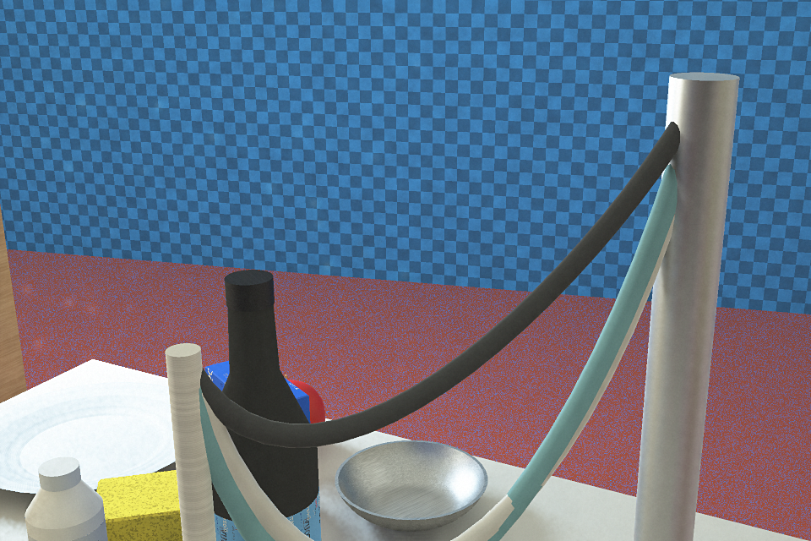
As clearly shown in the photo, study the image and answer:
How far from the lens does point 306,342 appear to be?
3508 millimetres

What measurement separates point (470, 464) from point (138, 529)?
306 mm

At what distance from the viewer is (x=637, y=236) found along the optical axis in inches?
150.51

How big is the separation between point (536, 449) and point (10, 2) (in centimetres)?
307.5

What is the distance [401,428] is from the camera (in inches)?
113.04

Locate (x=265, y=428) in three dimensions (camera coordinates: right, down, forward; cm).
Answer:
(-5.1, 5.7, 34.9)

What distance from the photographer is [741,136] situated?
3.605m

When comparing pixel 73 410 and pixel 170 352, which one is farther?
pixel 73 410

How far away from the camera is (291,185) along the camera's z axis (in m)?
4.147

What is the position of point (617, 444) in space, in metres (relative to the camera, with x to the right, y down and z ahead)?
(0.611, 0.499, 2.774)

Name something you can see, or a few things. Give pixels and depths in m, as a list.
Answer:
- plate (87, 433): 1.033 m

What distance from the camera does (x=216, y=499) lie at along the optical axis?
0.614 meters

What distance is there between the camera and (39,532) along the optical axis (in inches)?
28.55

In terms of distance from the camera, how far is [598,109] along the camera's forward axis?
12.176ft

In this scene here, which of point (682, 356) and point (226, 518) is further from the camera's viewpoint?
point (226, 518)

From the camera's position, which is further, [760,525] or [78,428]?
[760,525]

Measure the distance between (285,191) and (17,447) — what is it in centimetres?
320.7

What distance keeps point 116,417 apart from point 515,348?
2.481m
